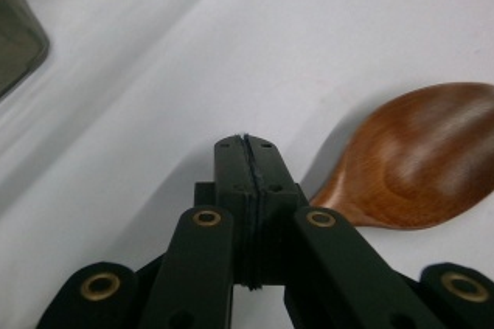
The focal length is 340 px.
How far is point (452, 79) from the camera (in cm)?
13.7
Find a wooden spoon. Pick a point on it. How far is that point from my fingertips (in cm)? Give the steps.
Where the fingertips would meet: at (241, 165), depth: about 11.4 cm
Wooden spoon: at (435, 148), depth: about 11.2 cm
Forward = object depth - fingertip depth = 11.2 - 11.4 = -0.2 cm
Right of the fingertips: about 6.5 cm
Down from the fingertips: about -0.6 cm
Total distance = sqrt(forward^2 + right^2 + down^2) = sqrt((-0.2)^2 + 6.5^2 + (-0.6)^2) = 6.5 cm
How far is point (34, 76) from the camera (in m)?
0.13
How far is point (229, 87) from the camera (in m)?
0.13
